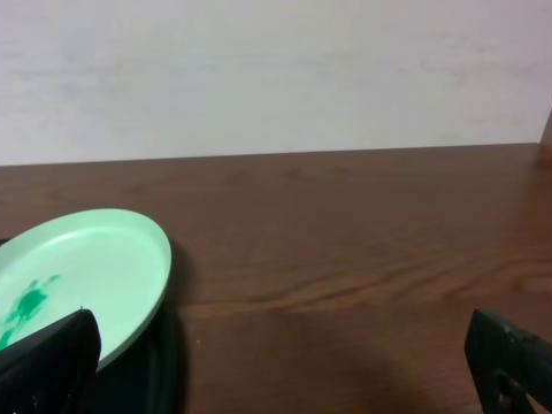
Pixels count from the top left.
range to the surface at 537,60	23 in
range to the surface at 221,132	23 in
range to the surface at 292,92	22 in
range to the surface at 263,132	23 in
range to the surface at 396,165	23 in
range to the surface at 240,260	15 in
